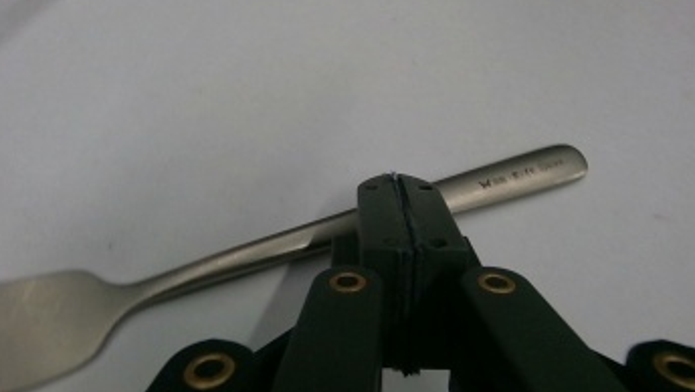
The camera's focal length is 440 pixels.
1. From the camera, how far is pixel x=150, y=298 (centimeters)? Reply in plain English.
Pixel x=150, y=298 sits 10.0 centimeters from the camera.
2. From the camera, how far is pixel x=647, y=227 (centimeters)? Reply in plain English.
Pixel x=647, y=227 sits 12.5 centimeters from the camera.
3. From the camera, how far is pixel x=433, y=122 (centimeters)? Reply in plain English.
Pixel x=433, y=122 sits 13.6 centimeters from the camera.
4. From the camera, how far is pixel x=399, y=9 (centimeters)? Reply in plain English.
Pixel x=399, y=9 sits 16.0 centimeters from the camera.
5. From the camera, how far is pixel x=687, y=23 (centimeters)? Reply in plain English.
Pixel x=687, y=23 sits 17.3 centimeters from the camera.
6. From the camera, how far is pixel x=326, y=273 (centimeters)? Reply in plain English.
Pixel x=326, y=273 sits 7.3 centimeters from the camera.
